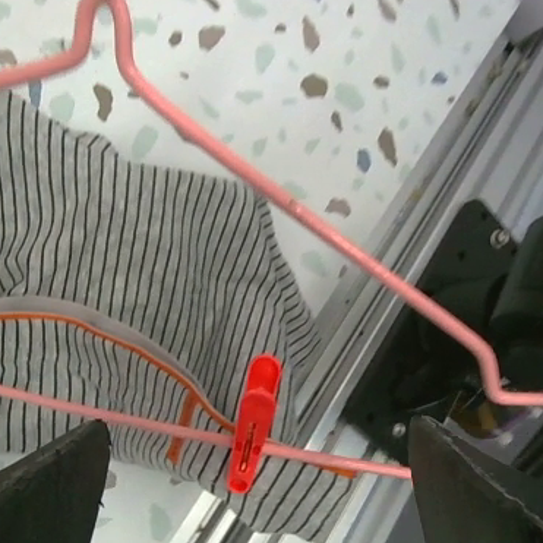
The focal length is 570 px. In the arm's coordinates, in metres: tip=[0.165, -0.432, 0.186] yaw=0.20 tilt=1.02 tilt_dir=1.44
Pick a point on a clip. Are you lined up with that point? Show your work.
Clip: at (258, 403)
Where the gripper would land if lowered straight down: (123, 407)
Error right in the image ≈ 0.016 m
Error up in the image ≈ 0.006 m
Image right, in the arm's axes = (cos(yaw), sin(yaw)) = (cos(0.20), sin(0.20)) = (0.980, 0.199)
Image up, in the arm's axes = (-sin(yaw), cos(yaw)) = (-0.199, 0.980)
Move = error right · image right + error up · image up = 0.016 · (0.980, 0.199) + 0.006 · (-0.199, 0.980) = (0.014, 0.009) m
Goal = tip + move = (0.165, -0.432) + (0.014, 0.009) = (0.179, -0.423) m
Length of the move = √(0.014² + 0.009²) = 0.017 m
Lined up (within 0.02 m)? 0.017 < 0.02, so yes
